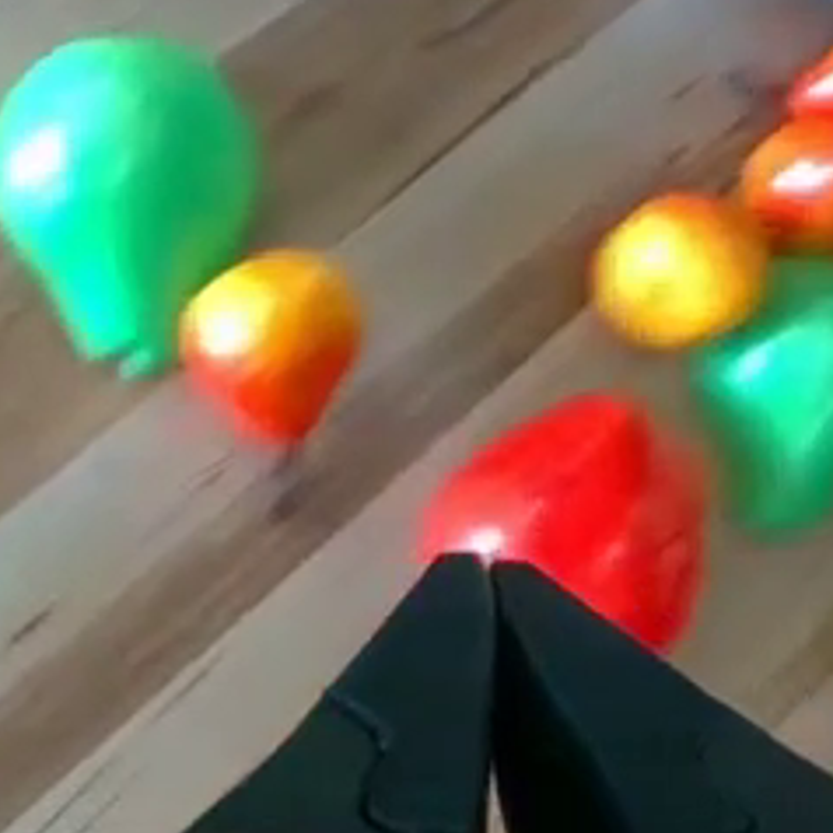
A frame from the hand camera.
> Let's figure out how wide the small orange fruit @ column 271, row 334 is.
0.034 m
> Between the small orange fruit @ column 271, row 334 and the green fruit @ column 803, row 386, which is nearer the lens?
the small orange fruit
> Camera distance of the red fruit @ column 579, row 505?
0.217 m
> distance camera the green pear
0.202 m
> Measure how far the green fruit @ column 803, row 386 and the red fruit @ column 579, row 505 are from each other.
0.058 m
